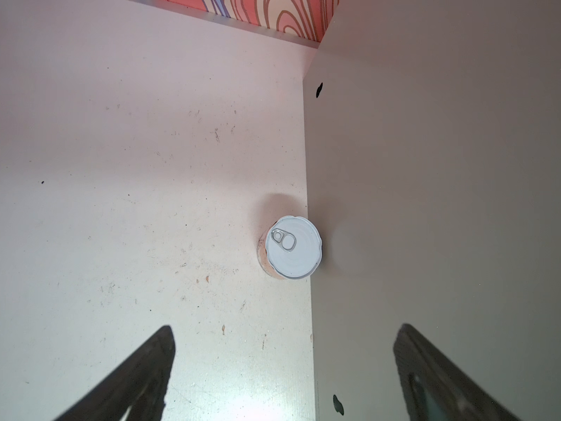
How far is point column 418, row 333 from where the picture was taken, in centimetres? 8.6 cm
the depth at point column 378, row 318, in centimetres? 21.6 cm
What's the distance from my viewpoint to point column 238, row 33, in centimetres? 42.3 cm
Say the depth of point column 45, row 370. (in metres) 0.257 m
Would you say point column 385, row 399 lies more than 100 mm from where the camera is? yes
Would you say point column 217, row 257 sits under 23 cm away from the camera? no
